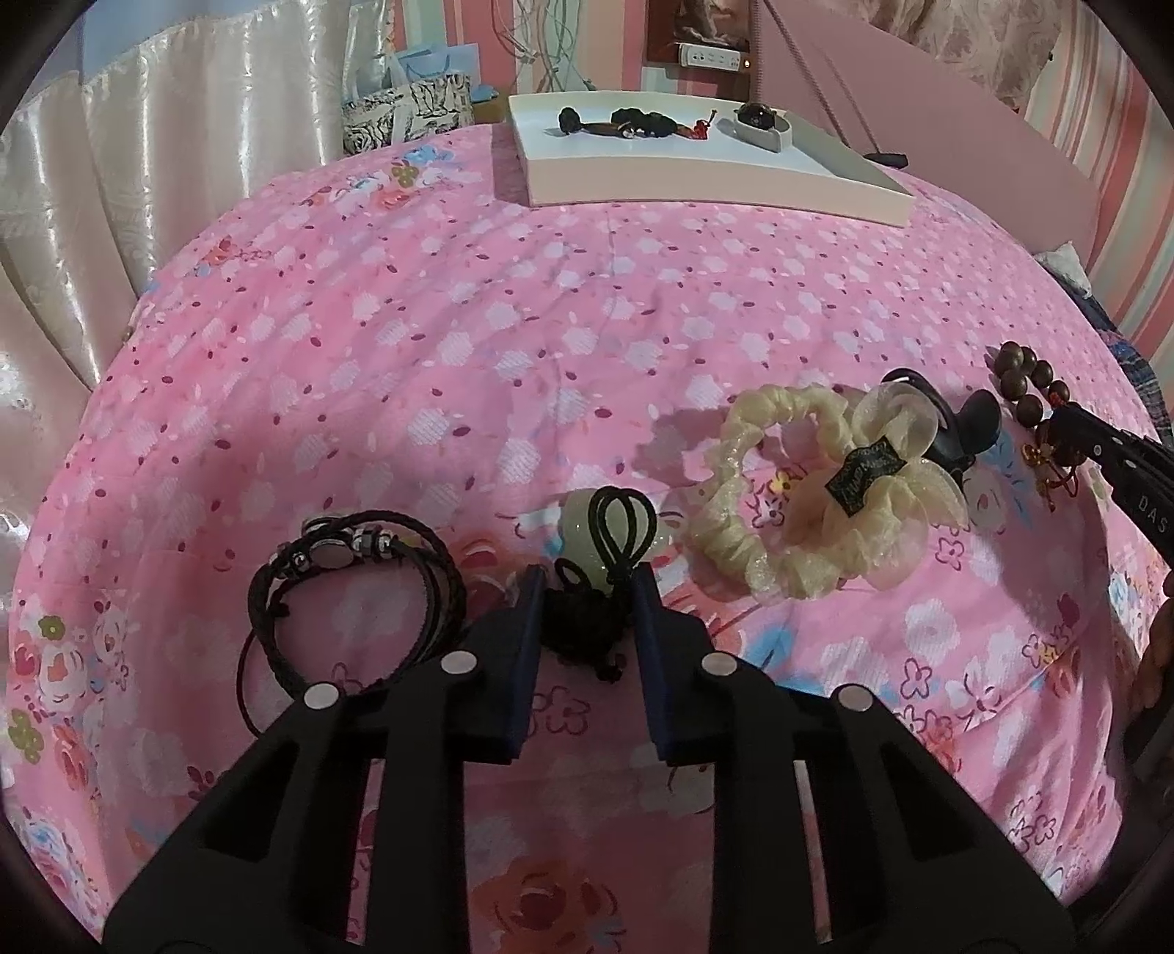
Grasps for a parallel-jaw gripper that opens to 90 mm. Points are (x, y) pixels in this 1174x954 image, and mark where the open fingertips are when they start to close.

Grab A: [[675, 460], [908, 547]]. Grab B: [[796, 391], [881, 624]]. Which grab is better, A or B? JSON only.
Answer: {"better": "B", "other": "finger_hits_object"}

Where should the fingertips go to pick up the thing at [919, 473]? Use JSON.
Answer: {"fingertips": [[719, 410], [883, 613]]}

